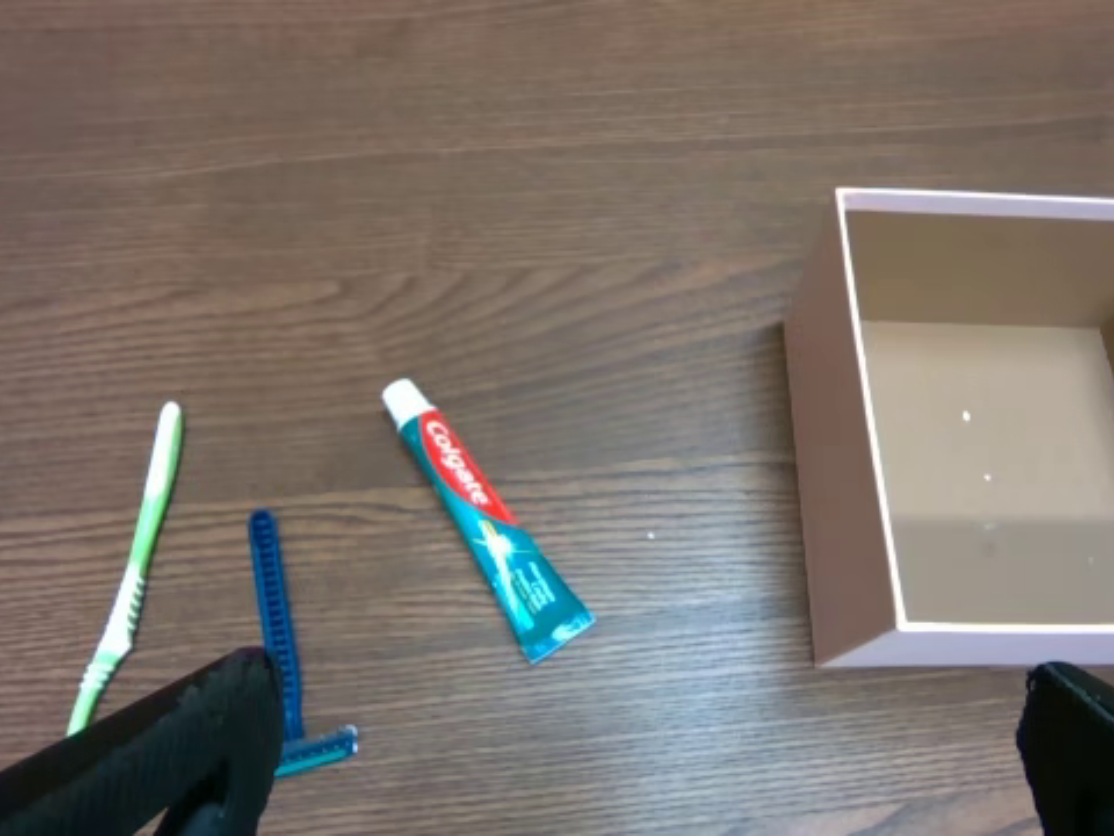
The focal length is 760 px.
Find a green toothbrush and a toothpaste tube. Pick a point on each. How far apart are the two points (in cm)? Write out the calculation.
Green toothbrush: at (114, 642), depth ≈ 31.4 cm
Toothpaste tube: at (548, 616), depth ≈ 32.4 cm
Offset in the image plane ≈ 18.2 cm
Depth offset = 32.4 - 31.4 = 1.0 cm
Distance = √(offset in the image plane² + depth offset²) = √(18.2² + 1.0²) = 18.2 cm
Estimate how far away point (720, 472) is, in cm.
37.1
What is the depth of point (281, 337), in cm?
38.6
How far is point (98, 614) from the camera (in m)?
0.323
